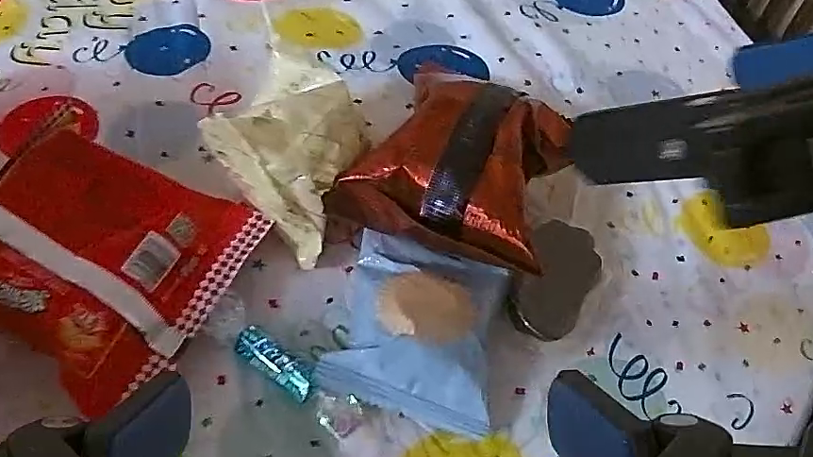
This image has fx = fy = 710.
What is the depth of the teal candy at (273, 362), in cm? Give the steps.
Physical span ≈ 3.2 cm
Edges: (239, 333), (314, 396)
Span in the image = √((314 - 239)² + (396 - 333)²) = 98 px
Distance from the camera = focal length × physical span / span in the image = 710 × 3.2 / 98 = 23.2 cm
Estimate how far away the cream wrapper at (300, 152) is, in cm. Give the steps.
Physical span ≈ 5.2 cm
Edges: (244, 198), (357, 106)
Span in the image = √((357 - 244)² + (198 - 106)²) = 146 px
Distance from the camera = focal length × physical span / span in the image = 710 × 5.2 / 146 = 25.3 cm
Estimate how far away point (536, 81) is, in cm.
32.3
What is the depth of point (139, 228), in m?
0.226
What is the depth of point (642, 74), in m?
0.341
